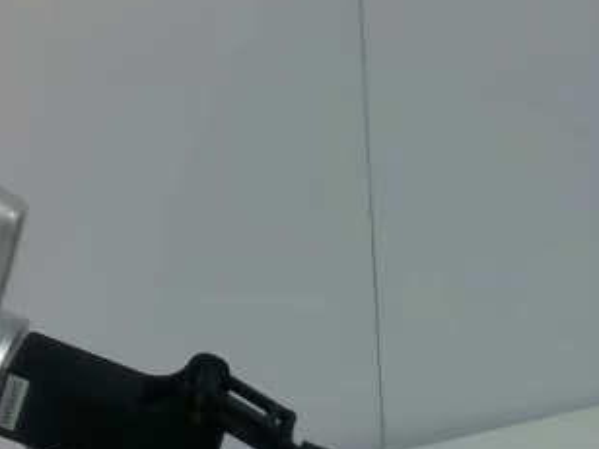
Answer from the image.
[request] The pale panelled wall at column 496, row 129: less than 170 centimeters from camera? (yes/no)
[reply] yes
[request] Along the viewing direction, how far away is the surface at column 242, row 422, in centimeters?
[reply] ~57.4 centimeters
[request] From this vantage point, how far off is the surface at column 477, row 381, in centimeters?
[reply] ~119.5 centimeters
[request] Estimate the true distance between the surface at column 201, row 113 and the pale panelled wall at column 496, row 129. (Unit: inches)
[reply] ~13.5 inches
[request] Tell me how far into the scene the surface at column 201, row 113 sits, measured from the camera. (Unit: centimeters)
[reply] ~101.9 centimeters
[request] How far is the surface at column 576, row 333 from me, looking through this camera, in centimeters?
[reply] ~127.4 centimeters
